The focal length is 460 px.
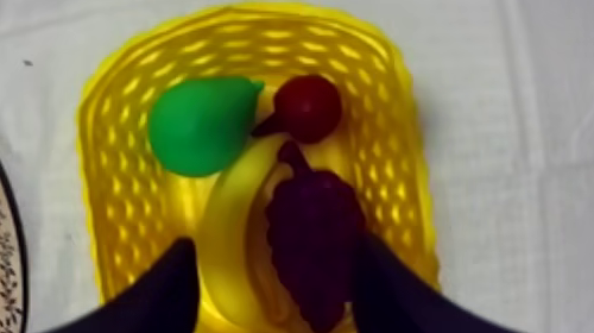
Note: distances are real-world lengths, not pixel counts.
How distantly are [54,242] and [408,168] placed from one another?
0.276 m

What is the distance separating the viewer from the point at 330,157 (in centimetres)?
33.1

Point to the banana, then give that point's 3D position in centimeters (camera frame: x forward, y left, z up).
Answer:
(231, 232), at (30.5, 4.4, -4.4)

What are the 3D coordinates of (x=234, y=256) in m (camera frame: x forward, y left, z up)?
(0.306, 0.042, -0.061)

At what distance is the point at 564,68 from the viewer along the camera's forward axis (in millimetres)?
342

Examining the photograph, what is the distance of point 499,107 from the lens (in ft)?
1.114

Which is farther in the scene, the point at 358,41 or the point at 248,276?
the point at 248,276

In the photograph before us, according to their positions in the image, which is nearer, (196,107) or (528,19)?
(196,107)

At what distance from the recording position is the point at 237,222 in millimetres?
305

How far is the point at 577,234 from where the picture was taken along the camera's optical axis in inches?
13.20

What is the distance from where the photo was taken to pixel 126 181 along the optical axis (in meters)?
0.273

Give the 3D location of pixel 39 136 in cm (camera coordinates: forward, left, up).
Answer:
(33.7, 21.1, 2.3)

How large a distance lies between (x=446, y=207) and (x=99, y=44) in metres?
0.301

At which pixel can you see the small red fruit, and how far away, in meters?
(307, 107), 0.294 meters

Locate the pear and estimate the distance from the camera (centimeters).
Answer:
(200, 126), 27.7 centimeters

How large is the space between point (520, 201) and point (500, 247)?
4.0 centimetres

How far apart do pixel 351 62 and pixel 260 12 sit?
0.232 feet

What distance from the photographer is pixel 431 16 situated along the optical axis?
34.3 cm

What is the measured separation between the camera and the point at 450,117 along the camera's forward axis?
1.112 ft

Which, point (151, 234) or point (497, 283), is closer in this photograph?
point (151, 234)
